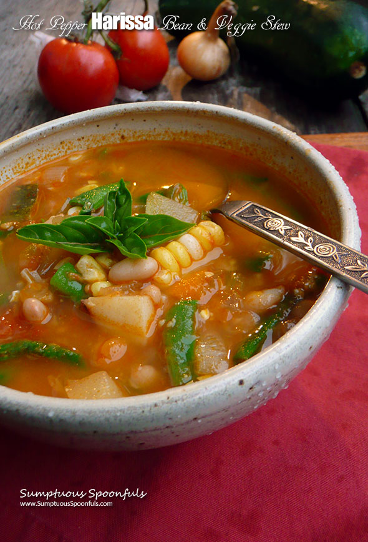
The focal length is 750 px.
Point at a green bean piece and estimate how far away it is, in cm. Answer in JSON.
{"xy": [180, 341], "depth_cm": 24.2}
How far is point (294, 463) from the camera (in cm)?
23.9
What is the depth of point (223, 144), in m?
0.303
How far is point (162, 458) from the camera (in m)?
0.240
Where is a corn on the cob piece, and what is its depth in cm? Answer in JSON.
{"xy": [186, 250], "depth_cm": 26.6}
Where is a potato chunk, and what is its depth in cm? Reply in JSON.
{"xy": [123, 312], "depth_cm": 24.9}
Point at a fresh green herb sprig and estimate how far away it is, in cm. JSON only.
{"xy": [106, 226], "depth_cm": 25.6}
